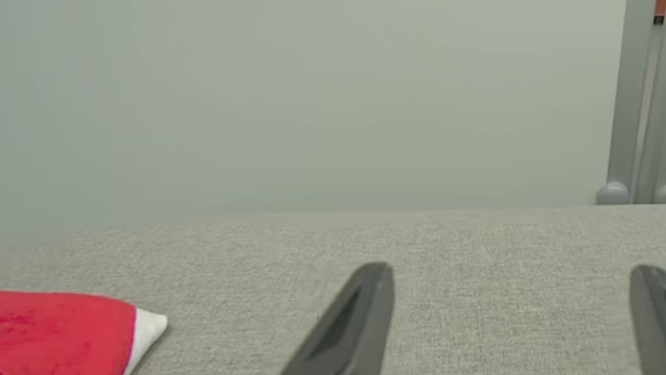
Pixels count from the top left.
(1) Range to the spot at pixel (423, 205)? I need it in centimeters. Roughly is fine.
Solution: roughly 71 centimeters
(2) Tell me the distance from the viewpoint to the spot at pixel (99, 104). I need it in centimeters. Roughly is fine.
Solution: roughly 73 centimeters
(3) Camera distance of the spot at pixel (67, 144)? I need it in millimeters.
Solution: roughly 759 millimeters
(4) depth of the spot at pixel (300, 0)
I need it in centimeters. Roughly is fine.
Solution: roughly 63 centimeters
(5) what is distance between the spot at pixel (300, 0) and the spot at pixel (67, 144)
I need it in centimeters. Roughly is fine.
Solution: roughly 32 centimeters
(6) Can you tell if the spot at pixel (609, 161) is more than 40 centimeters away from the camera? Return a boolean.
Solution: true
